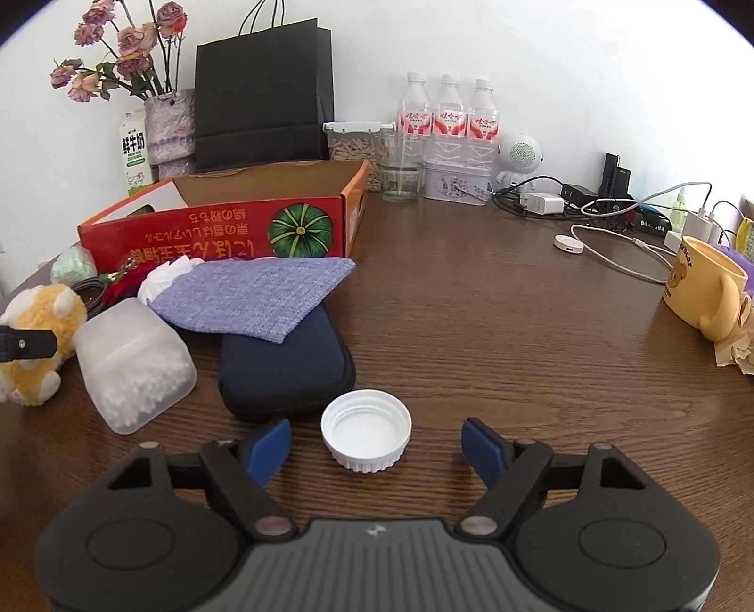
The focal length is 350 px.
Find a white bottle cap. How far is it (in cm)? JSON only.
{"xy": [365, 431], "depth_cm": 15.7}
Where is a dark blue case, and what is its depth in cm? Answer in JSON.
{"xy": [288, 367], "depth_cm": 17.0}
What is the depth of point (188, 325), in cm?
20.8
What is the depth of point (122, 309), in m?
0.191
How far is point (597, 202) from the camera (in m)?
0.544
